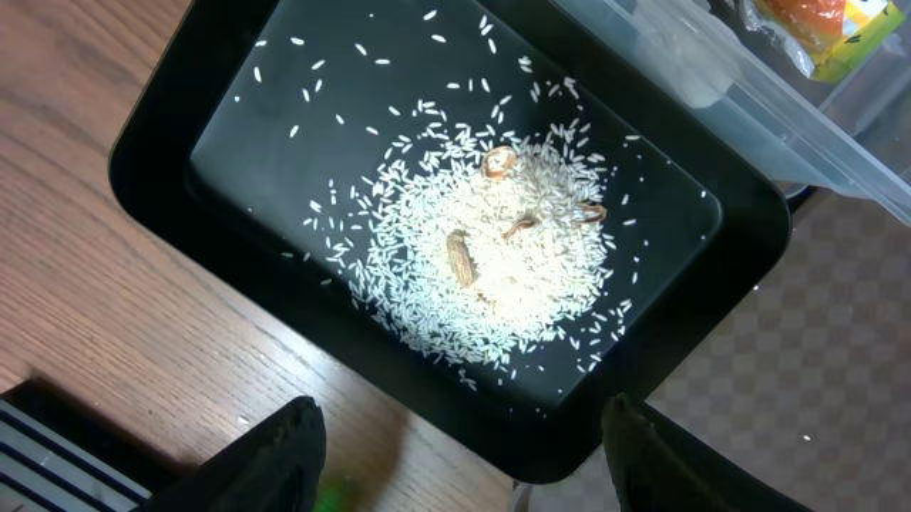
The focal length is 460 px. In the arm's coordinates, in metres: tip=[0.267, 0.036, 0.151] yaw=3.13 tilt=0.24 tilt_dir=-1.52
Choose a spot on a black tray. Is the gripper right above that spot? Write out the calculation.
Black tray: at (225, 211)
Where the gripper would land: (462, 259)
Error right in the image ≈ -0.129 m
Error up in the image ≈ 0.022 m
Image right, in the arm's axes = (cos(yaw), sin(yaw)) = (cos(3.13), sin(3.13)) = (-1.000, 0.012)
Image up, in the arm's axes = (-sin(yaw), cos(yaw)) = (-0.012, -1.000)
Move = error right · image right + error up · image up = -0.129 · (-1.000, 0.012) + 0.022 · (-0.012, -1.000) = (0.129, -0.024) m
Target = tip + move = (0.267, 0.036) + (0.129, -0.024) = (0.396, 0.012) m
Length of the move = √(0.129² + (-0.024)²) = 0.131 m
Lined up (within 0.02 m)? 0.131 ≥ 0.02, so no
